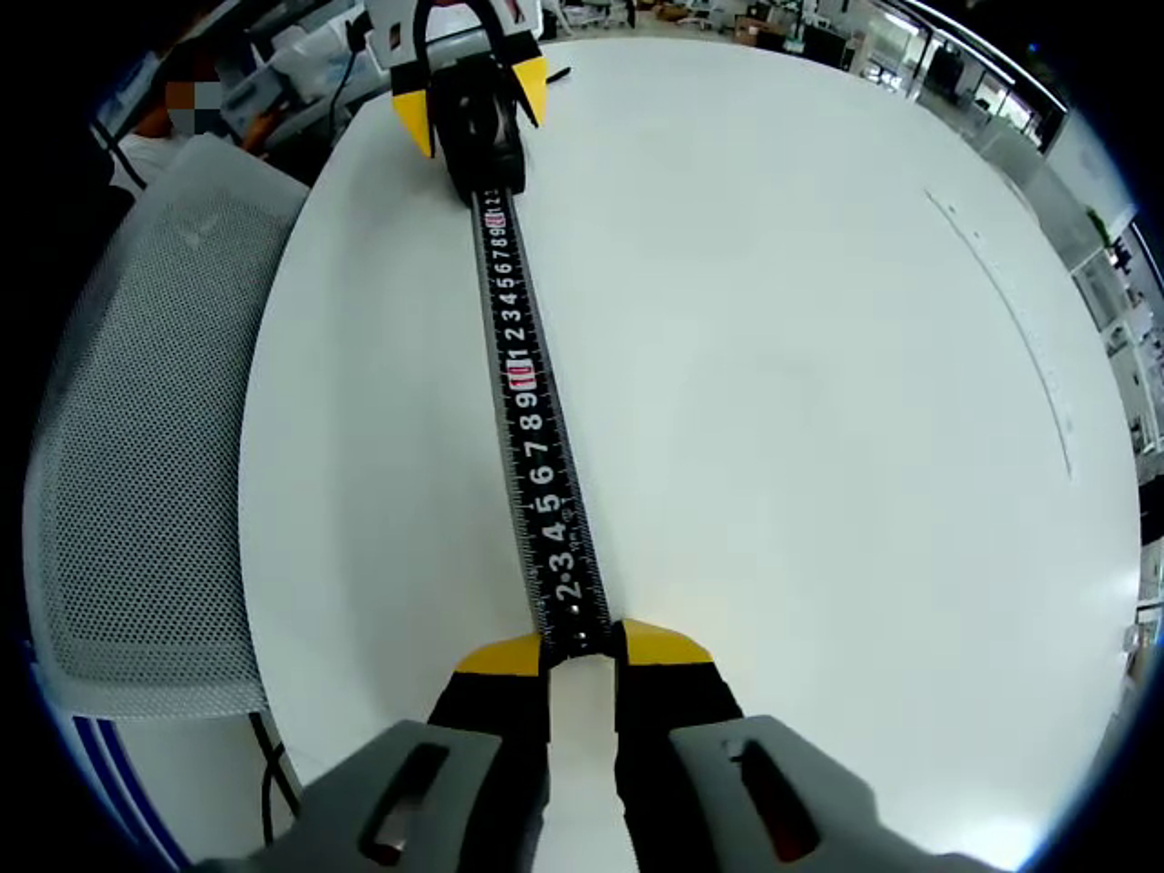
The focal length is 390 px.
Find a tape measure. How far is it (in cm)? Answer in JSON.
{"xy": [555, 546], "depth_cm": 12.0}
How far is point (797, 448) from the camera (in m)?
0.140
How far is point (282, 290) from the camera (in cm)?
19.1
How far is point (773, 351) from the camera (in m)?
0.152
